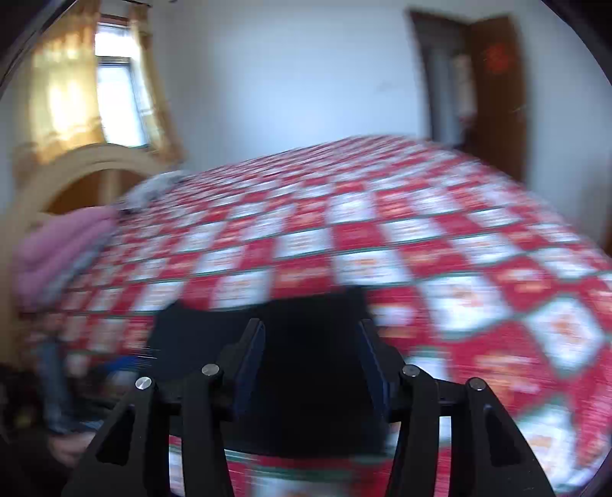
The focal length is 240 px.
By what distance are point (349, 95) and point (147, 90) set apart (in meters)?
1.827

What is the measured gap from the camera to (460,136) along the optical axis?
306.7 cm

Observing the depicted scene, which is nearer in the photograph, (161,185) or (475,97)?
(161,185)

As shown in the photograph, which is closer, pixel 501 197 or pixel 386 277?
pixel 386 277

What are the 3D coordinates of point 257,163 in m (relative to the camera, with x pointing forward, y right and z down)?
(1.214, -0.280, -0.551)

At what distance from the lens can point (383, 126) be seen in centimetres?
200.5

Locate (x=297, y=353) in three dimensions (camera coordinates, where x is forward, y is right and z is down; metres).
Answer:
(0.213, -0.010, 0.086)

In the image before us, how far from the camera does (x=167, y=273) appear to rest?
0.426 metres

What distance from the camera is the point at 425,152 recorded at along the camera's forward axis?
2.678 ft

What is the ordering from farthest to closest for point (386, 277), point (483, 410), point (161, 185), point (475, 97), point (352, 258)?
point (475, 97) > point (161, 185) > point (352, 258) > point (386, 277) > point (483, 410)

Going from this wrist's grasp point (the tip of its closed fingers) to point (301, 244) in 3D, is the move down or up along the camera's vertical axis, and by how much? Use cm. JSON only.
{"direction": "up", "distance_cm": 6.7}

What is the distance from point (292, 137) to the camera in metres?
2.108

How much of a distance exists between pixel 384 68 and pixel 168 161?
86.13 inches

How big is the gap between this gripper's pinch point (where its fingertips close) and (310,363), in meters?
0.088

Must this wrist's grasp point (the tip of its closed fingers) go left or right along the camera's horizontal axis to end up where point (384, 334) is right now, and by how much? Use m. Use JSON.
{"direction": "right", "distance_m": 0.077}

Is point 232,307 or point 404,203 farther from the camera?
point 404,203

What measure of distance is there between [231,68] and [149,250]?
219.2cm

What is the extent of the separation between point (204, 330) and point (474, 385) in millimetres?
294

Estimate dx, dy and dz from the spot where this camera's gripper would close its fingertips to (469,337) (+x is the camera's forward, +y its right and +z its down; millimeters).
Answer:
(50, 154, 35)

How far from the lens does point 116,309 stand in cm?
35.2

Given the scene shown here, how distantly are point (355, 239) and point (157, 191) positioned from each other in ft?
4.112

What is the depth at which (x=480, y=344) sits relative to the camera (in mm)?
168

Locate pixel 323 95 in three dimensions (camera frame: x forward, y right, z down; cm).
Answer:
(185.4, 15.2, -160.0)

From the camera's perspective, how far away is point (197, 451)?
0.042 metres

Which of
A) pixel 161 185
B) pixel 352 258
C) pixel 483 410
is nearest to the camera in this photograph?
pixel 483 410

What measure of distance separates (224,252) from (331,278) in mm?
251

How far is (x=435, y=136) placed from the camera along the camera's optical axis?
3.111 metres
